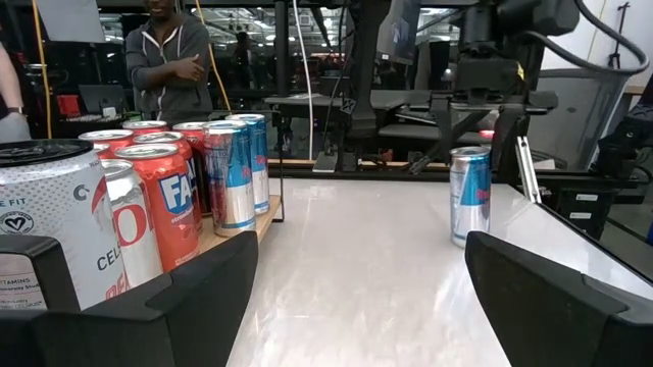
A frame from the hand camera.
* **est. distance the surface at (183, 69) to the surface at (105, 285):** 66.4 inches
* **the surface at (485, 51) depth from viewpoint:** 16.4 inches
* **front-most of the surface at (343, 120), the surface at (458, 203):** The surface at (458, 203)
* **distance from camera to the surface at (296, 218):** 21.9 inches
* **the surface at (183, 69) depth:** 63.5 inches
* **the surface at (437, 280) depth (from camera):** 15.6 inches
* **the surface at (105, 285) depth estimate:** 6.6 inches
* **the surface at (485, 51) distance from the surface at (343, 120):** 13.7 inches
